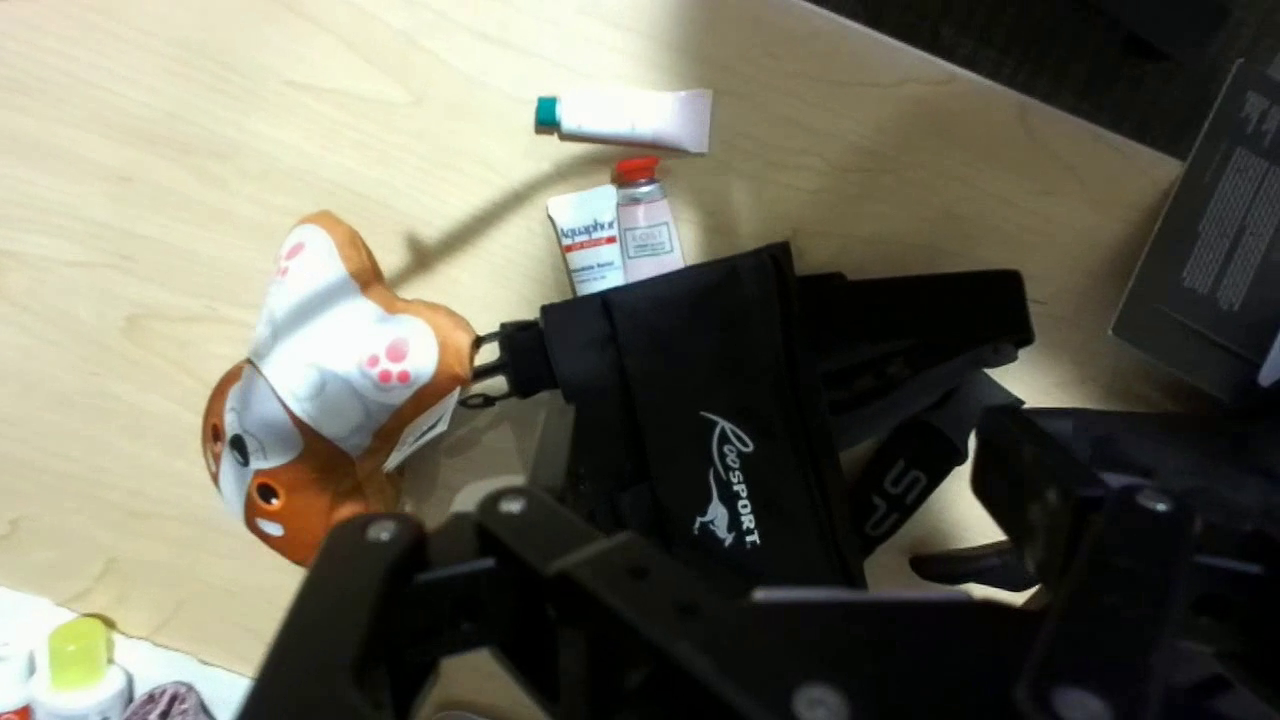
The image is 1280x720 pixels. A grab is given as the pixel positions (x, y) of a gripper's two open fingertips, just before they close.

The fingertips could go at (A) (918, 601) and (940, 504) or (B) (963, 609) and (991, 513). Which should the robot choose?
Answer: B

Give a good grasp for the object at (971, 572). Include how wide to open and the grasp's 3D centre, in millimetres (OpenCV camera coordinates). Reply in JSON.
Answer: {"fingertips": [[971, 617], [996, 506]], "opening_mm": 56, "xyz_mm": [154, 91, 333]}

